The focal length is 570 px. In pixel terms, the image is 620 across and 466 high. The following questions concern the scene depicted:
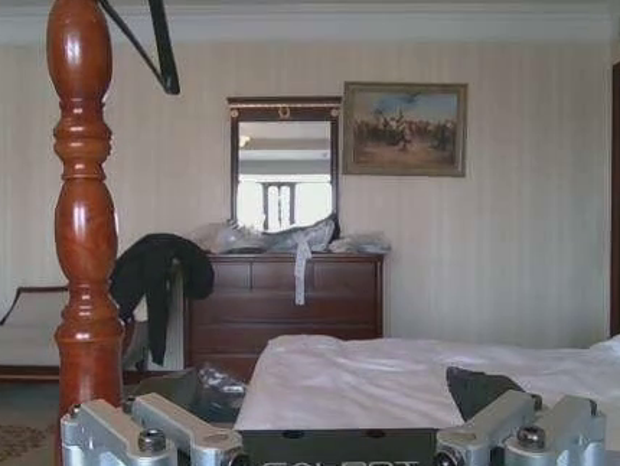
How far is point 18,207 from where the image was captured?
12.446 ft

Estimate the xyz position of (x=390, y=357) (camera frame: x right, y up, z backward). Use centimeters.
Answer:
(22.1, -34.5, -157.7)

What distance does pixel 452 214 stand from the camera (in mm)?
3833

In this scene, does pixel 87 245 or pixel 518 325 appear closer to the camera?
pixel 87 245

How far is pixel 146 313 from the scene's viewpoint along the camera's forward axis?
301.5 cm

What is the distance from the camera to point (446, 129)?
3833 millimetres

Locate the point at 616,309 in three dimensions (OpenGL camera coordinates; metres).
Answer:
(2.007, -0.502, -3.755)

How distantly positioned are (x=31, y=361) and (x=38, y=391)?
0.58 metres

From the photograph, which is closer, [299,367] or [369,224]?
[299,367]

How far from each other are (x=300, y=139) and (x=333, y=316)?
121.6 centimetres

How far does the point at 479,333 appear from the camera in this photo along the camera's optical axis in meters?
3.81

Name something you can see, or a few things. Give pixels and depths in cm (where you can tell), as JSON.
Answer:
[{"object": "hanger", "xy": [144, 12]}, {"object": "stand", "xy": [84, 243], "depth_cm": 71.5}]

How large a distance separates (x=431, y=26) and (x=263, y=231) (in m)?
1.80

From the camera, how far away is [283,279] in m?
3.31

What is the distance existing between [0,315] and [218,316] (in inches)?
64.41

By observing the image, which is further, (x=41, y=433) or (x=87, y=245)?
(x=41, y=433)

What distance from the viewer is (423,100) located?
12.580ft

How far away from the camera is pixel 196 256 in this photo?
3231mm
